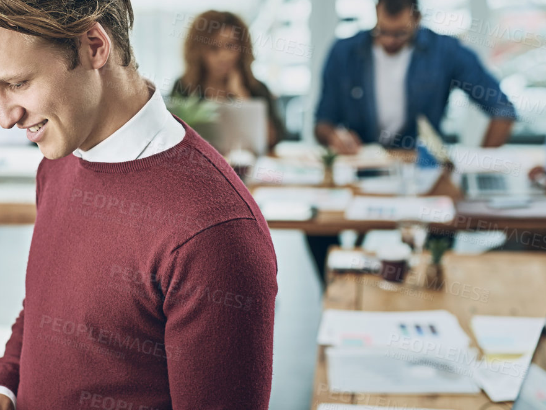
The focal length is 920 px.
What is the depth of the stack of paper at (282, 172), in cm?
393.8
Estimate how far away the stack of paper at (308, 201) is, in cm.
355.5
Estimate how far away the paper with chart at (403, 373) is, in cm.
221.3
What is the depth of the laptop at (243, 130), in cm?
402.0
